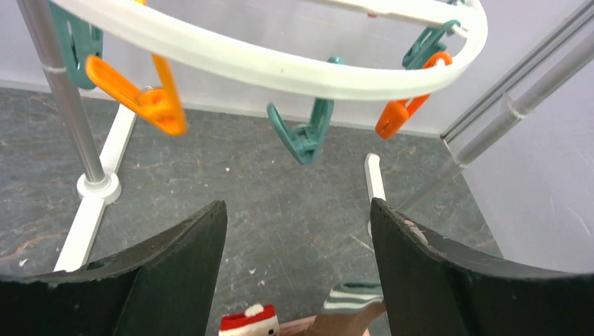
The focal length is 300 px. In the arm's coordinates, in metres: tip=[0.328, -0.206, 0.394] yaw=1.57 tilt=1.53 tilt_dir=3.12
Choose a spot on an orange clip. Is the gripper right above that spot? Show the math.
Orange clip: pixel (396, 113)
Going straight down, the gripper lands at: (221, 319)
Offset right in the picture ≈ 0.052 m
Offset up in the picture ≈ 0.057 m
Picture right, in the arm's axes = (cos(yaw), sin(yaw)) = (cos(1.57), sin(1.57)) = (0.001, 1.000)
Picture up, in the arm's axes = (-sin(yaw), cos(yaw)) = (-1.000, 0.001)
Move = offset right × picture right + offset up × picture up = 0.052 × (0.001, 1.000) + 0.057 × (-1.000, 0.001) = (-0.057, 0.052) m
New position = tip + move = (0.328, -0.206) + (-0.057, 0.052) = (0.271, -0.154) m
Length of the move = √((-0.057)² + 0.052²) = 0.077 m
Lined up (within 0.02 m)? 0.077 ≥ 0.02, so no
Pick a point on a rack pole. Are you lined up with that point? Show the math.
Rack pole: pixel (62, 85)
Going straight down, the gripper lands at: (221, 319)
Offset right in the picture ≈ -0.208 m
Offset up in the picture ≈ 0.182 m
Picture right, in the arm's axes = (cos(yaw), sin(yaw)) = (cos(1.57), sin(1.57)) = (0.001, 1.000)
Picture up, in the arm's axes = (-sin(yaw), cos(yaw)) = (-1.000, 0.001)
Move = offset right × picture right + offset up × picture up = -0.208 × (0.001, 1.000) + 0.182 × (-1.000, 0.001) = (-0.182, -0.208) m
New position = tip + move = (0.328, -0.206) + (-0.182, -0.208) = (0.146, -0.414) m
Length of the move = √((-0.182)² + (-0.208)²) = 0.276 m
Lined up (within 0.02 m)? 0.276 ≥ 0.02, so no
